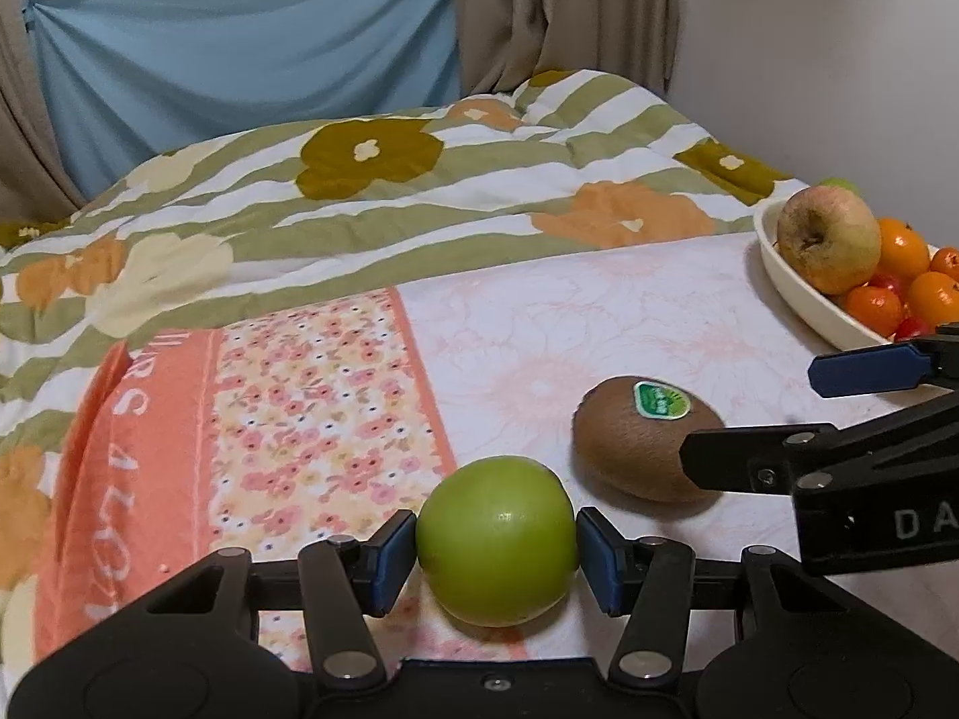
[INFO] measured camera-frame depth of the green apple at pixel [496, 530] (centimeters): 13.0
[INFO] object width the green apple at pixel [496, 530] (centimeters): 4.5
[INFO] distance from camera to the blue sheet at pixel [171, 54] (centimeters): 84.2
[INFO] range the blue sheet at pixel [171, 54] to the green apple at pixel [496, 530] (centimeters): 145.6
